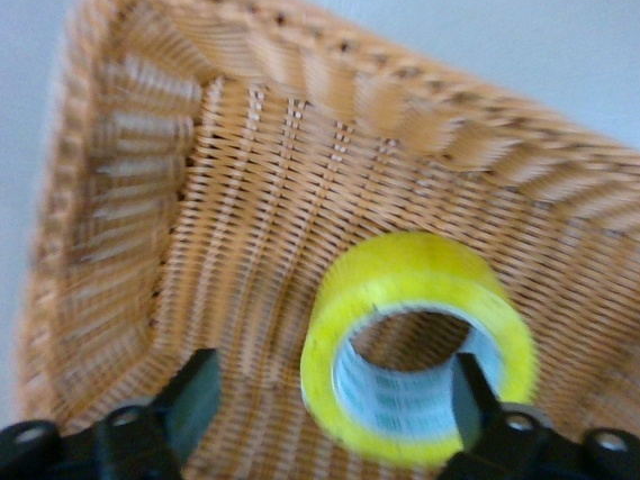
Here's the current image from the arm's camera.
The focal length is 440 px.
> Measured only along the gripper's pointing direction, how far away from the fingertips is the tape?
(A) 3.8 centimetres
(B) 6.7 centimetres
(B) 6.7 centimetres
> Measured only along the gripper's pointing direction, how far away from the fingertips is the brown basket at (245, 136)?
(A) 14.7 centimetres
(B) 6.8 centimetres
(B) 6.8 centimetres
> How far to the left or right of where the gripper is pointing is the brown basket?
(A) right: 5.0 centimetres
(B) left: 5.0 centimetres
(B) left: 5.0 centimetres
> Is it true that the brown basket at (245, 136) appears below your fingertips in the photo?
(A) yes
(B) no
(B) no
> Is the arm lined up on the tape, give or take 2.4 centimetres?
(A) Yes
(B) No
(B) No
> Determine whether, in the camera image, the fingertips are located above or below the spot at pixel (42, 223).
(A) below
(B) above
(A) below
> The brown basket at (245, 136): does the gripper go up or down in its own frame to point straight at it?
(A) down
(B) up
(B) up
